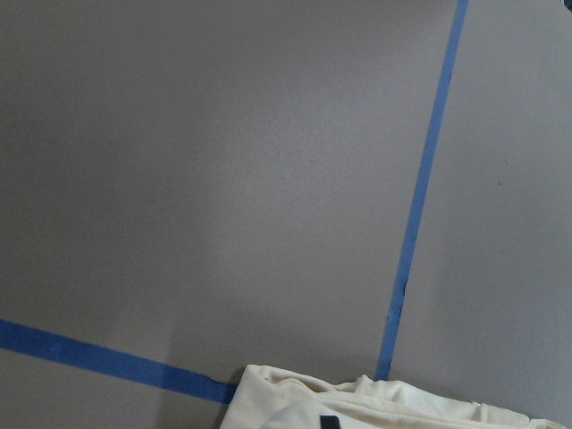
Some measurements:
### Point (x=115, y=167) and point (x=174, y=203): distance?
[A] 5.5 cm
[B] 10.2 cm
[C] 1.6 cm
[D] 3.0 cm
D

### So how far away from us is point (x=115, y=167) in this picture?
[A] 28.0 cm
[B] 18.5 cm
B

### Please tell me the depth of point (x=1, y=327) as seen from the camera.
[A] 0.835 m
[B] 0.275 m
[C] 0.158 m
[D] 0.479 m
C

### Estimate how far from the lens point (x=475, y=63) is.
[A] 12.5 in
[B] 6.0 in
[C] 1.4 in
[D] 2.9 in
A

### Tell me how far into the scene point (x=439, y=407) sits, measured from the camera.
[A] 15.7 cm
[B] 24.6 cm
B

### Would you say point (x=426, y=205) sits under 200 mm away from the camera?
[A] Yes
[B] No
B

